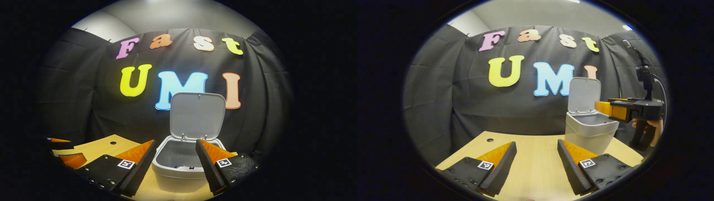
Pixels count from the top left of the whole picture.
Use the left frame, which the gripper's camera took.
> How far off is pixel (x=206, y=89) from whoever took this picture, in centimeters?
about 58.0 cm
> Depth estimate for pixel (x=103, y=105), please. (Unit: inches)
about 26.1 in
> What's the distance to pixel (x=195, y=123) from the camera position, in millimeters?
about 302 mm
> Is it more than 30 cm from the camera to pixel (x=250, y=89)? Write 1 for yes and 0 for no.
1
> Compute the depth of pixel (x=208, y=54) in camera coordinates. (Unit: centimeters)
about 58.2 cm
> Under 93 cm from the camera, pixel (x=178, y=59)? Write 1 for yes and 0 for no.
1
